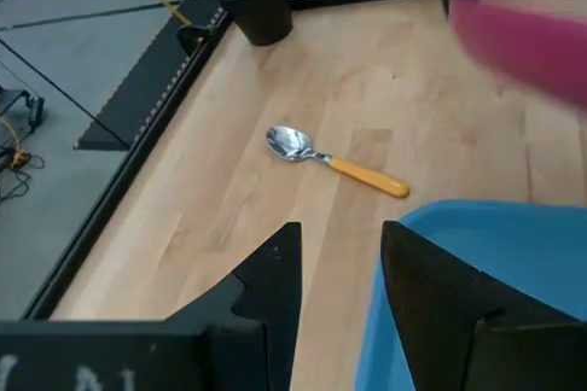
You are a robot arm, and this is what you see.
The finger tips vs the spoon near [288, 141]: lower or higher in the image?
Lower.
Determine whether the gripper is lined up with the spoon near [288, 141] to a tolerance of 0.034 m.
No.
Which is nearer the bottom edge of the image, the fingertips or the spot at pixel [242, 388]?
The spot at pixel [242, 388].
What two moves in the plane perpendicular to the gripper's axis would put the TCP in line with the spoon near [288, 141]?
0.034 m left and 0.065 m down.
